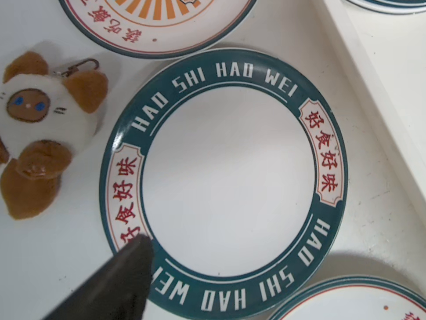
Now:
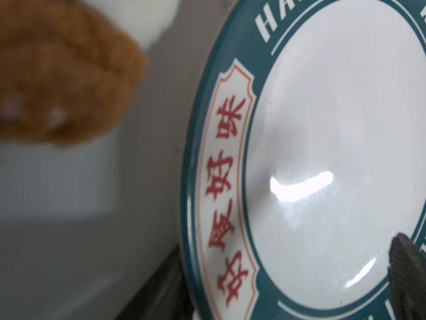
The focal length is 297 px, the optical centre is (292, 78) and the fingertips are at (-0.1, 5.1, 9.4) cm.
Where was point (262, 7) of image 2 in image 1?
[134, 118]
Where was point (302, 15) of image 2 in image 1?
[166, 113]
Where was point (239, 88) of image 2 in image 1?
[130, 154]
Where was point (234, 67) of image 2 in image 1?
[124, 146]
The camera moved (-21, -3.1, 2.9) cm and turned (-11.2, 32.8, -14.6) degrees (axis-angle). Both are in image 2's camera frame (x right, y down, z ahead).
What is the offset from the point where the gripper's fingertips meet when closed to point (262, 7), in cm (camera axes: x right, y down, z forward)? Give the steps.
Match in image 1: (134, 118)
Lens distortion: small
Corrected for the turn = (134, 118) rotated by (11.2, -32.8, 14.6) degrees = (-244, -43)
Shift in x = -244 − 262 = -506 px
Pixels from centre = -244 − 292 = -536 px
Depth = (focal length × move right − pixels from centre × move ahead) / shift = (297 × (-21) − (-536) × 2.9) / (-506) = (-6237 − (-1554.4)) / (-506) = -4682.6 / (-506) = 9.3 cm
Right of the camera = (x − centre x) × depth / focal length = (262 − 292) × 9.3 / 297 = -0.9 cm
Down from the camera = (y − centre y) × depth / focal length = (7 − 78) × 9.3 / 297 = -2.2 cm
From the fingertips = (right, down, depth) − fingertips = (-0.9, -2.2, 9.3) − (-0.1, 5.1, 9.4) = (-0.8, -7.3, -0.1) cm
Would the fingertips close on that exact spot? no
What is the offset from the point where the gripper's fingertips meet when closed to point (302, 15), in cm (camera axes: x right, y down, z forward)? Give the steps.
Match in image 1: (166, 113)
Lens distortion: small
Corrected for the turn = (166, 113) rotated by (11.2, -32.8, 14.6) degrees = (-146, -30)
Shift in x = -146 − 302 = -448 px
Pixels from centre = -146 − 292 = -438 px
Depth = (focal length × move right − pixels from centre × move ahead) / shift = (297 × (-21) − (-438) × 2.9) / (-448) = (-6237 − (-1270.2)) / (-448) = -4966.8 / (-448) = 11.1 cm
Right of the camera ≈ 0.3 cm
Down from the camera ≈ -2.2 cm
From the fingertips = (right, down, depth) − fingertips = (0.3, -2.2, 11.1) − (-0.1, 5.1, 9.4) = (0.4, -7.3, 1.7) cm
Would the fingertips close on that exact spot? no
